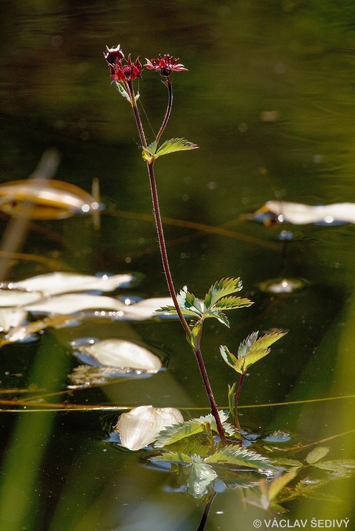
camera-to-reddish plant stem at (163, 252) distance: 650 mm
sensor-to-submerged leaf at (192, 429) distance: 638 mm
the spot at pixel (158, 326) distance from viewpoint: 848 mm
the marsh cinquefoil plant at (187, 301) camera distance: 656 mm
